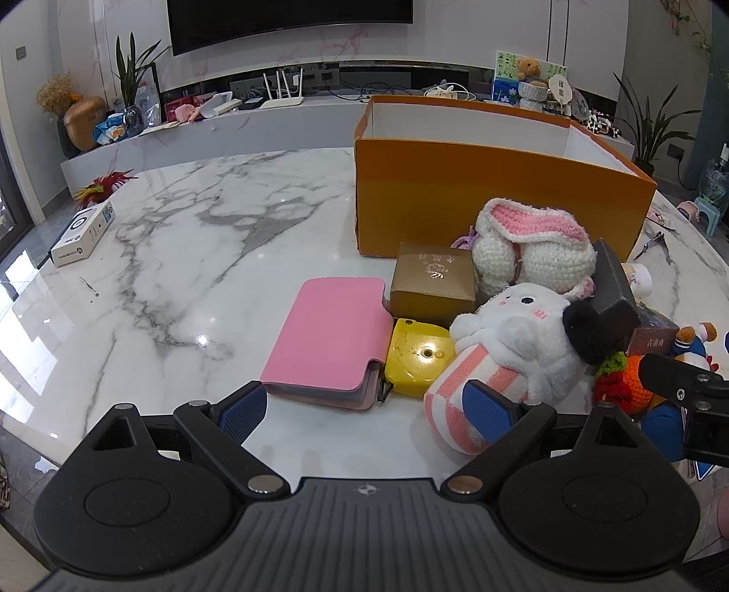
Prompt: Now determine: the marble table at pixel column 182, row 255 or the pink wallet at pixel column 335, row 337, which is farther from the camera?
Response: The marble table is further away.

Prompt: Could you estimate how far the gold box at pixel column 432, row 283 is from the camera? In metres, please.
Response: The depth is 0.227 m.

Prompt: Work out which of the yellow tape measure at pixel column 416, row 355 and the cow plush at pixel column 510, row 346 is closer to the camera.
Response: The cow plush is closer.

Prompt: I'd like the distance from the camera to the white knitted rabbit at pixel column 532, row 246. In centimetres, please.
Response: The camera is 20.7 cm from the white knitted rabbit at pixel column 532, row 246.

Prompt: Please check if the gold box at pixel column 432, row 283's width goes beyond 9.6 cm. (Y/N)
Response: N

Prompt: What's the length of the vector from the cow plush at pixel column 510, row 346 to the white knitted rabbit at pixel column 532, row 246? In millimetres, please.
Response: Close to 87 mm.

